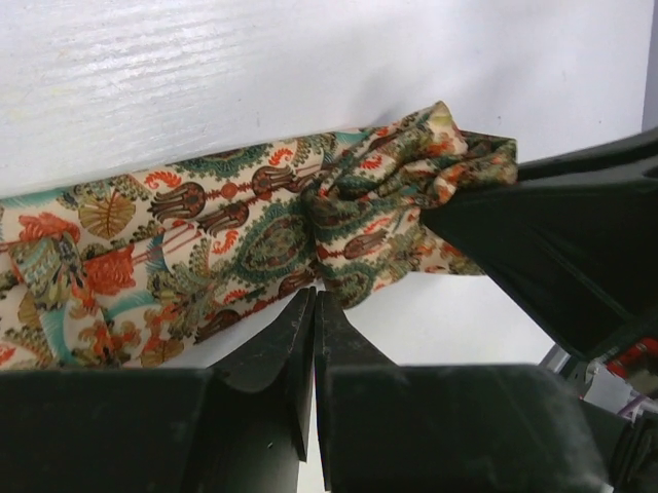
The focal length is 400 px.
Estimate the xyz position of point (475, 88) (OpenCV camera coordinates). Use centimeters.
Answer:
(8.1, -9.2, 22.5)

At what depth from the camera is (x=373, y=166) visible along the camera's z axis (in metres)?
0.160

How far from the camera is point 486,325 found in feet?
0.997

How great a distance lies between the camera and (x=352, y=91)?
0.556 feet

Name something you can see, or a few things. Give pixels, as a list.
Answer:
- tie [206,247]

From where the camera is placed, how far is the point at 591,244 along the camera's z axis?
5.06 inches

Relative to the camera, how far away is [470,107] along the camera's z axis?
226 mm

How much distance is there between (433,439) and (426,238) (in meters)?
0.164

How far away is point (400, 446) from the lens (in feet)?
0.097

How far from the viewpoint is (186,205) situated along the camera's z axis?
5.32 inches

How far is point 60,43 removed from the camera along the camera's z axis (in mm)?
105

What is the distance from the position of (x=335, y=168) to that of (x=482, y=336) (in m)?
0.202

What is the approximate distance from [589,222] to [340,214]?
0.085 m

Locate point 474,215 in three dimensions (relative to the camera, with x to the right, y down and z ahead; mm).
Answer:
(54, -14, 153)

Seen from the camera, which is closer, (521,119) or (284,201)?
(284,201)

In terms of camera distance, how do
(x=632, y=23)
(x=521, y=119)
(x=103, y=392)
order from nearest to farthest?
(x=103, y=392) < (x=521, y=119) < (x=632, y=23)

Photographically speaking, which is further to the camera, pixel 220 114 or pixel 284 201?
pixel 284 201

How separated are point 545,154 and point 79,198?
0.989ft
